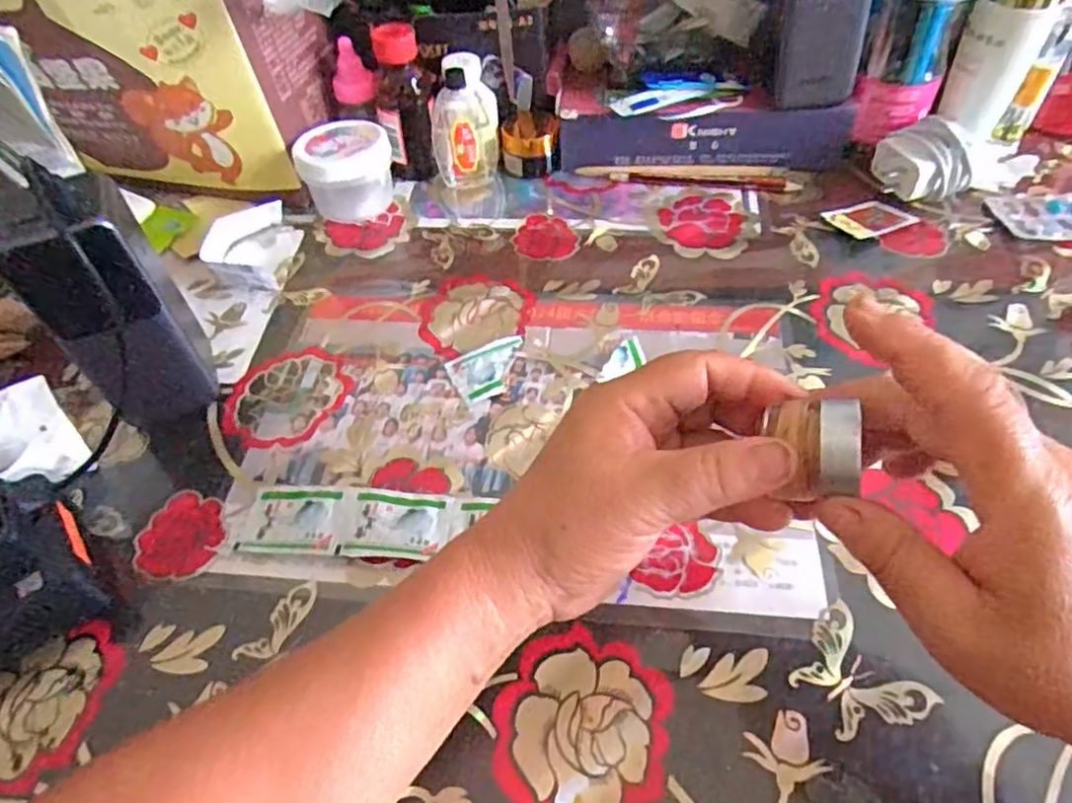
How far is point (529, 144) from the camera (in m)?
0.521
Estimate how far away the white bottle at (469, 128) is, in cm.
50.7
